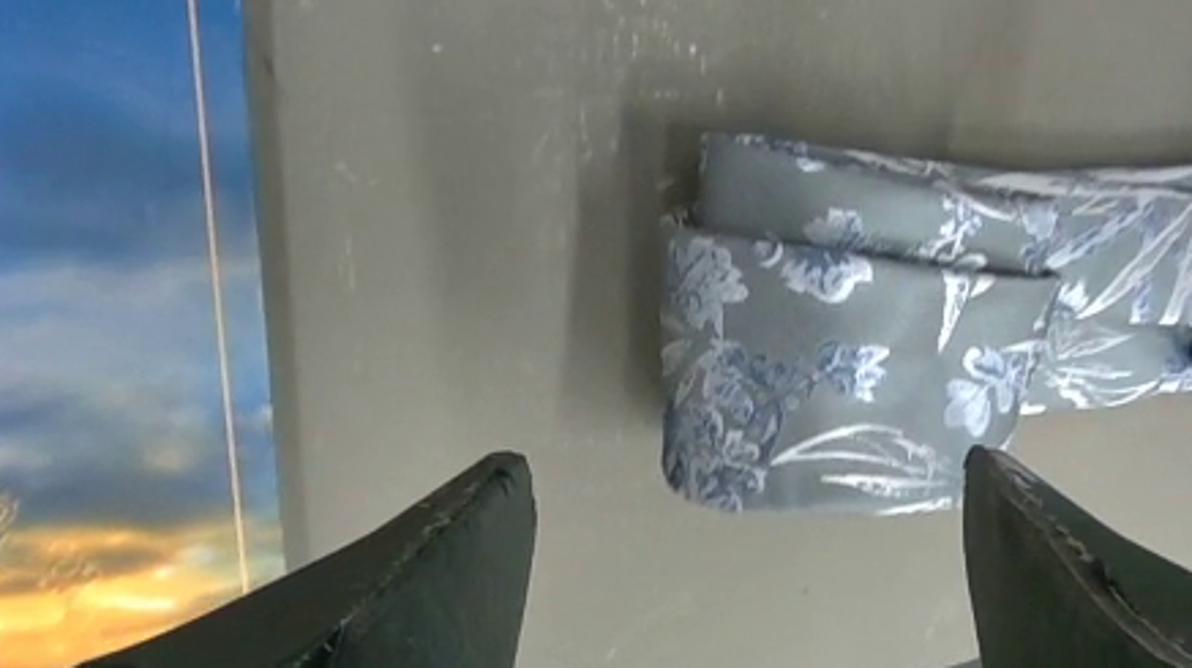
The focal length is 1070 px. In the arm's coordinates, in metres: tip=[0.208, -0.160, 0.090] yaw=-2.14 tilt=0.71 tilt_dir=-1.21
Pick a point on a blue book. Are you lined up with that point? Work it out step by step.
Blue book: at (64, 486)
Going straight down, the gripper lands at: (572, 323)
Offset right in the image ≈ -0.091 m
Offset up in the image ≈ -0.013 m
Image right, in the arm's axes = (cos(yaw), sin(yaw)) = (cos(-2.14), sin(-2.14)) = (-0.539, -0.842)
Image up, in the arm's axes = (-sin(yaw), cos(yaw)) = (0.842, -0.539)
Move = offset right × image right + offset up × image up = -0.091 × (-0.539, -0.842) + (-0.013) × (0.842, -0.539) = (0.038, 0.084) m
New position = tip + move = (0.208, -0.160) + (0.038, 0.084) = (0.246, -0.076) m
Distance to move = √(0.038² + 0.084²) = 0.092 m
Lined up (within 0.02 m)? 0.092 ≥ 0.02, so no
